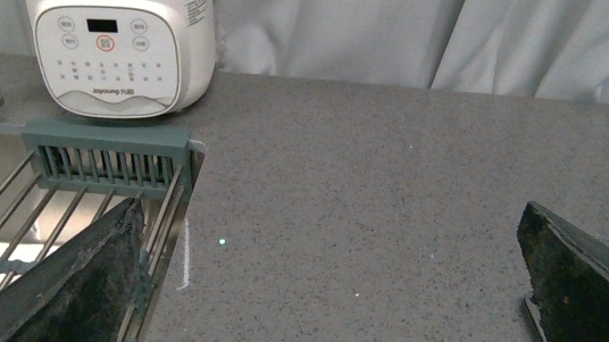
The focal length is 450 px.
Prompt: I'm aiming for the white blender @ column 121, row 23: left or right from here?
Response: Left

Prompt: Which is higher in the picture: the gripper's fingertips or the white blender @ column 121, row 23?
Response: The white blender @ column 121, row 23

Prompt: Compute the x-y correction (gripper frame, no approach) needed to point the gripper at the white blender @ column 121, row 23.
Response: 0.177 m to the left; 0.068 m down

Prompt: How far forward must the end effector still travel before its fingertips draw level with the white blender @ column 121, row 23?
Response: 0.375 m

